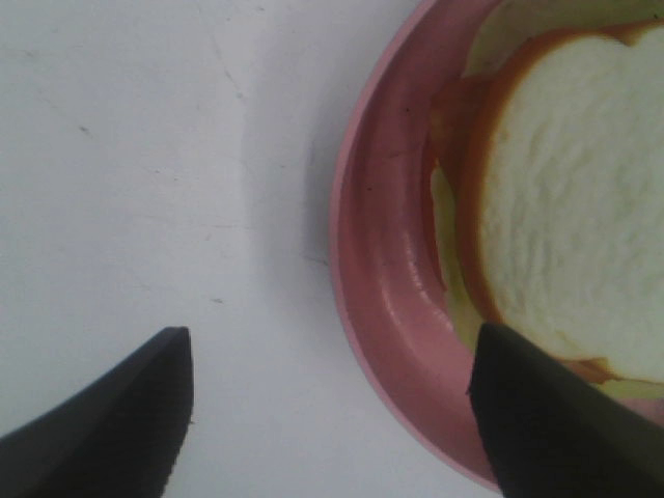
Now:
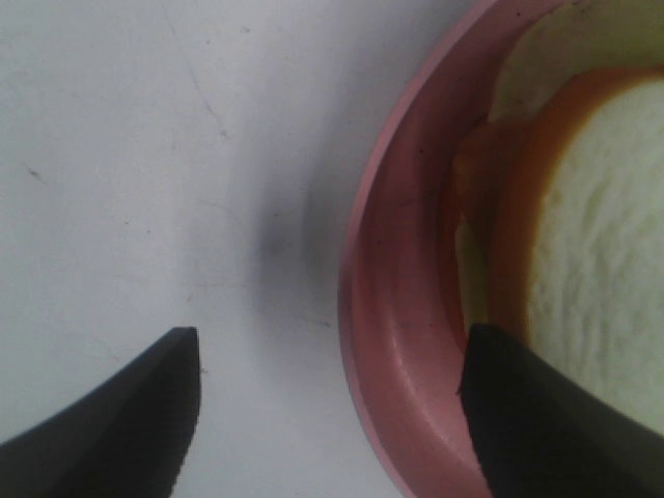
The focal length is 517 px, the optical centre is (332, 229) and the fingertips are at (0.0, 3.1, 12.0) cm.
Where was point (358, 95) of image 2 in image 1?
[355, 63]
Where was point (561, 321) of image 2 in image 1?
[509, 240]
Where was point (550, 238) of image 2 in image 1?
[499, 169]
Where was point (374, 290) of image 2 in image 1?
[365, 232]
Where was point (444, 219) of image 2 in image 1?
[425, 168]
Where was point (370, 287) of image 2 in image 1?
[361, 229]
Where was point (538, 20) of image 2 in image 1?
out of view
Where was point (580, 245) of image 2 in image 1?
[525, 175]
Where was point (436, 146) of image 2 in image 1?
[420, 106]
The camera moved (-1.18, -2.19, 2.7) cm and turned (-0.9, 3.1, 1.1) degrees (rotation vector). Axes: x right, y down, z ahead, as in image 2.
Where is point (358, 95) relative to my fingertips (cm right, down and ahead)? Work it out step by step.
Match in image 1: (355, 63)
Lens distortion: small
Corrected for the turn = (355, 63) rotated by (0.9, -3.1, -1.1) degrees = (324, 54)
Parallax in y = 54 - 95 = -41 px
Pixels from centre = 54 - 229 = -175 px
Depth = (focal length × move down - pixels from centre × move ahead) / parallax = (517 × (-2.19) - (-175) × 2.7) / (-41) = (-1132.23 - (-472.5)) / (-41) = -659.73 / (-41) = 16.1 cm
Right of the camera = (x - centre x) × depth / focal length = (358 - 332) × 16.1 / 517 = 0.8 cm
Down from the camera = (y - centre y) × depth / focal length = (95 - 229) × 16.1 / 517 = -4.2 cm
Offset = (right, down, depth) - fingertips = (0.8, -4.2, 16.1) - (0.0, 3.1, 12.0) = (0.8, -7.3, 4.1) cm
Between the fingers? no
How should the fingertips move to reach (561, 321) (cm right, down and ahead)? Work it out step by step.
Match in image 1: (509, 240)
Lens distortion: small
Corrected for the turn = (509, 240) rotated by (0.9, -3.1, -1.1) degrees = (478, 229)
Parallax in y = 229 - 321 = -92 px
Pixels from centre = 229 - 229 = 0 px
Depth = (focal length × move down - pixels from centre × move ahead) / parallax = (517 × (-2.19) - 0 × 2.7) / (-92) = (-1132.23 - 0) / (-92) = -1132.23 / (-92) = 12.3 cm
Right of the camera = (x - centre x) × depth / focal length = (561 - 332) × 12.3 / 517 = 5.4 cm
Down from the camera = (y - centre y) × depth / focal length = (321 - 229) × 12.3 / 517 = 2.2 cm
Offset = (right, down, depth) - fingertips = (5.4, 2.2, 12.3) - (0.0, 3.1, 12.0) = (5.4, -0.9, 0.3) cm
Between the fingers? no
